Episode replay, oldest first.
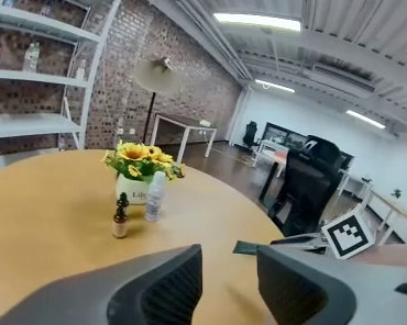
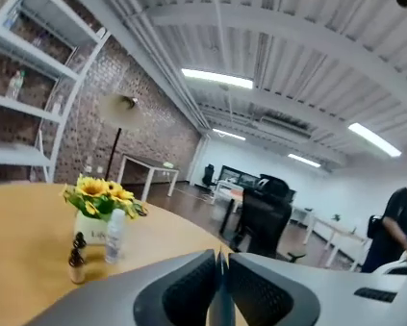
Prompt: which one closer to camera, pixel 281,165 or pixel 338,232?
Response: Pretty sure it's pixel 338,232.

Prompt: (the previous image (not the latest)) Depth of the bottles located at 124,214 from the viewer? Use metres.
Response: The camera is 0.35 m from the bottles located at 124,214.

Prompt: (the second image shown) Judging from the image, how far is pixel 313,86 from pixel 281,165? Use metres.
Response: Close to 3.48 m.

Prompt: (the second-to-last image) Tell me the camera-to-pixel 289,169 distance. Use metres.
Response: Somewhere near 1.15 m.

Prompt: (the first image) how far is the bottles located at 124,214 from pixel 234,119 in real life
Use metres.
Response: Looks like 5.92 m.

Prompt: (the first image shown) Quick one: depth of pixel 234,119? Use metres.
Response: Estimated at 5.86 m.

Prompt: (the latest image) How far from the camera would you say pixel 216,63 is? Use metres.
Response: Looks like 2.61 m.

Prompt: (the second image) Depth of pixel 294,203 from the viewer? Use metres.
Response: It's roughly 4.73 m from the lens.

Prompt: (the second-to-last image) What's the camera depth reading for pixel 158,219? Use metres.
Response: Depth: 0.46 m.

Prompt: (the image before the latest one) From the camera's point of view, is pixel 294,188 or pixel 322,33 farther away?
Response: That's pixel 322,33.

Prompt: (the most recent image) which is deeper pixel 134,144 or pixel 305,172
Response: The farther one is pixel 305,172.

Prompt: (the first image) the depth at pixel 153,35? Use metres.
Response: Its depth is about 2.22 m.

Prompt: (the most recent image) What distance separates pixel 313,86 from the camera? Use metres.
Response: Somewhere near 1.98 m.

